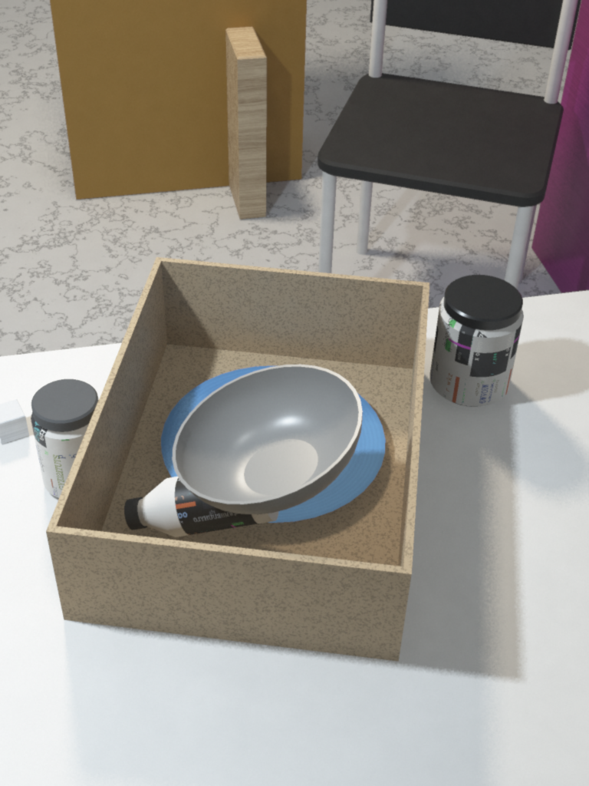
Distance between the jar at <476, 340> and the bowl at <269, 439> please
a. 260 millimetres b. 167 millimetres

a.

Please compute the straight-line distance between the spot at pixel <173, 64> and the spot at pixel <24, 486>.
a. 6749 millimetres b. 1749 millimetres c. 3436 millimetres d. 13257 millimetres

b.

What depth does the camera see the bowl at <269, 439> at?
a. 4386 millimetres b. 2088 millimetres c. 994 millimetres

c.

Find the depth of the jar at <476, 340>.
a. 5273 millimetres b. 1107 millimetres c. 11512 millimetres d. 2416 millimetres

b.

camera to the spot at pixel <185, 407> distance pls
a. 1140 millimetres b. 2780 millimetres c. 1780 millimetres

a.

